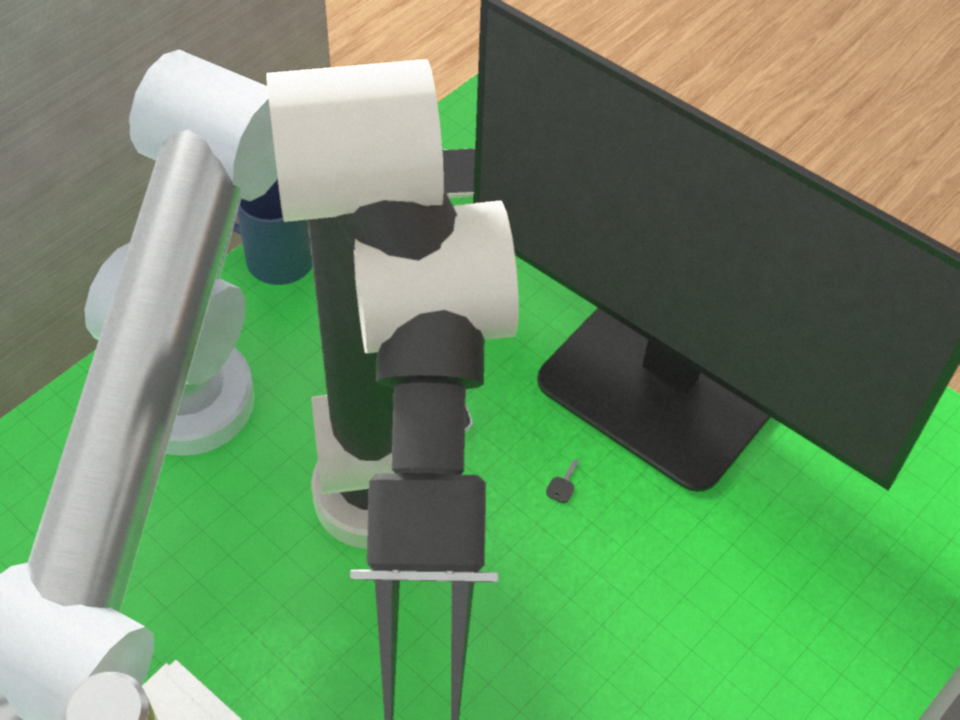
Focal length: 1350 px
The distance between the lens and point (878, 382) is 1.18 m.
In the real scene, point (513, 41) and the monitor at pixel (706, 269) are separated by 0.27 m, point to point.
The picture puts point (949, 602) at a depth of 1.28 m.
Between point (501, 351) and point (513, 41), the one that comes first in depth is point (513, 41).
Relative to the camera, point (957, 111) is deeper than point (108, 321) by 1.73 m.
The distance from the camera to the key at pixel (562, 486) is 1.34 m.
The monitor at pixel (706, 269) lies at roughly 1.23 m from the camera.
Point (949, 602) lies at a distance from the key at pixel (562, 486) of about 0.38 m.
